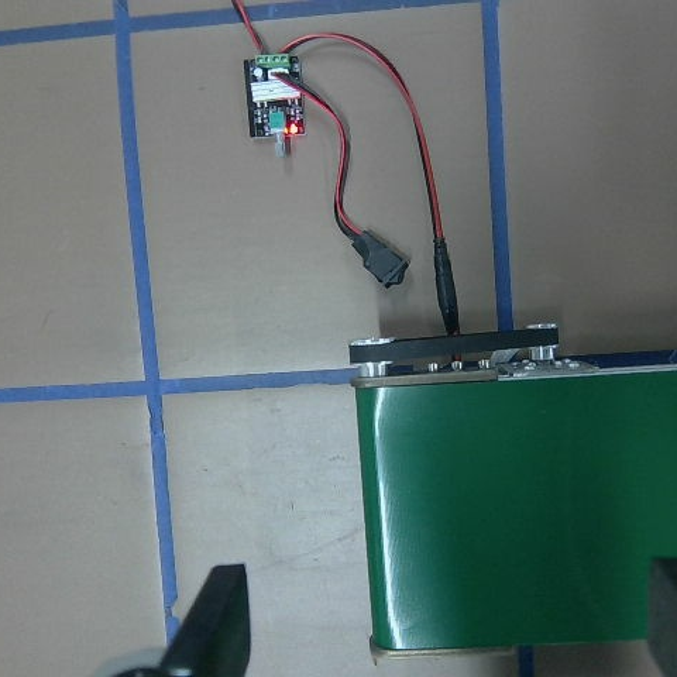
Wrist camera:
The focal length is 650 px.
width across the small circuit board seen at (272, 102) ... 3.4 cm
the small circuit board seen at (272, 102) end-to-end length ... 5.0 cm
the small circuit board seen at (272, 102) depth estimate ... 41.8 cm
